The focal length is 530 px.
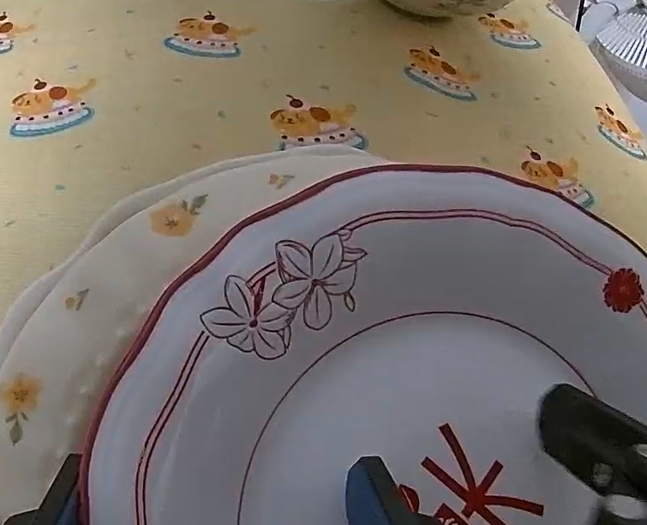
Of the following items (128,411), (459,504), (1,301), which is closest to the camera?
(128,411)

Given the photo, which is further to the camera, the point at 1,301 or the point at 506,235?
the point at 1,301

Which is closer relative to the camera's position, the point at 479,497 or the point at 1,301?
the point at 479,497

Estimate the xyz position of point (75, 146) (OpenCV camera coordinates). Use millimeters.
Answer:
(-99, -50, 195)

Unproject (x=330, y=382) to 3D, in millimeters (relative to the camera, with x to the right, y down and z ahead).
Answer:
(2, 30, 130)

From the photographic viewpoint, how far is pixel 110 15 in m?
0.237

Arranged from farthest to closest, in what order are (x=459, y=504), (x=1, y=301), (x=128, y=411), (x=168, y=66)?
(x=168, y=66) → (x=1, y=301) → (x=459, y=504) → (x=128, y=411)

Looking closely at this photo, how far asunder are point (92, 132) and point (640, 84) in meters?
0.601

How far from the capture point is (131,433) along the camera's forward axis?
0.316 ft

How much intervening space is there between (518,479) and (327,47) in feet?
0.678

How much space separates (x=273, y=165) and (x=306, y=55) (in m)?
0.112

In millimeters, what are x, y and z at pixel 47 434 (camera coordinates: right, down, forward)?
(-65, 41, 108)

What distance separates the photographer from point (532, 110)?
0.842 feet

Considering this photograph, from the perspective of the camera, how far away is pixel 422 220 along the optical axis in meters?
0.135

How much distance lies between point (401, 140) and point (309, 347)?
12.8 centimetres

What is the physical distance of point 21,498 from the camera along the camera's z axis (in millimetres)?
100

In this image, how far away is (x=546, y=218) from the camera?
0.139 m

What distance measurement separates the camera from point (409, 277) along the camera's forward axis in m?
0.137

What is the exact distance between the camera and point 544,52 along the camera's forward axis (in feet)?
0.945

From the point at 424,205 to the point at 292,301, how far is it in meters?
0.043

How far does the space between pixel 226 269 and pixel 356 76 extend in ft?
0.515

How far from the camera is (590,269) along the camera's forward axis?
5.44 inches
